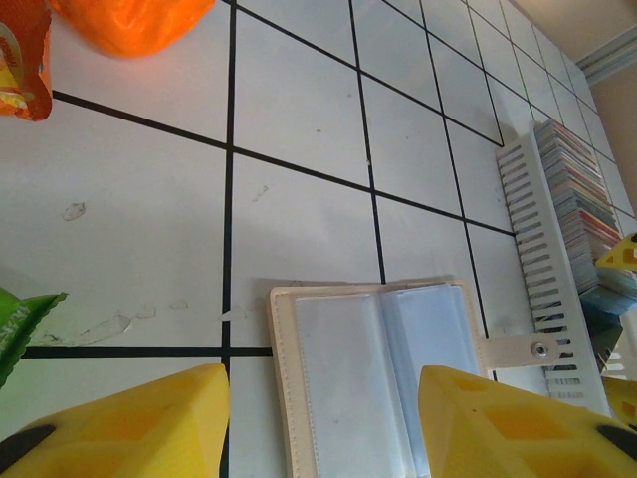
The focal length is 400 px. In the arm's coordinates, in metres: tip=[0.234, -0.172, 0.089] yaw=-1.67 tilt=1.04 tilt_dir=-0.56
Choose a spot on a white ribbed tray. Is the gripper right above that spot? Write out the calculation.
White ribbed tray: pixel (573, 382)
Spot straight below the gripper: (195, 395)
Gap right in the image: about 0.277 m
Gap up in the image: about 0.016 m
Image right, in the arm's axes = (cos(yaw), sin(yaw)) = (cos(-1.67), sin(-1.67)) = (-0.099, -0.995)
Image up, in the arm's axes = (-sin(yaw), cos(yaw)) = (0.995, -0.099)
Move = gap right * image right + gap up * image up = 0.277 * (-0.099, -0.995) + 0.016 * (0.995, -0.099) = (-0.012, -0.277) m
Goal = tip + move = (0.234, -0.172) + (-0.012, -0.277) = (0.222, -0.449) m
Length of the move = sqrt((-0.012)^2 + (-0.277)^2) = 0.277 m
Lined up (within 0.02 m)? 0.277 >= 0.02, so no
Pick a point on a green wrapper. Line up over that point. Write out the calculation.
Green wrapper: pixel (21, 316)
Spot straight below the gripper: (195, 395)
Gap right in the image: about -0.062 m
Gap up in the image: about 0.020 m
Image right, in the arm's axes = (cos(yaw), sin(yaw)) = (cos(-1.67), sin(-1.67)) = (-0.099, -0.995)
Image up, in the arm's axes = (-sin(yaw), cos(yaw)) = (0.995, -0.099)
Move = gap right * image right + gap up * image up = -0.062 * (-0.099, -0.995) + 0.020 * (0.995, -0.099) = (0.026, 0.060) m
Goal = tip + move = (0.234, -0.172) + (0.026, 0.060) = (0.260, -0.112) m
Length of the move = sqrt(0.026^2 + 0.060^2) = 0.065 m
Lined up before the move (within 0.02 m)? 0.065 >= 0.02, so no
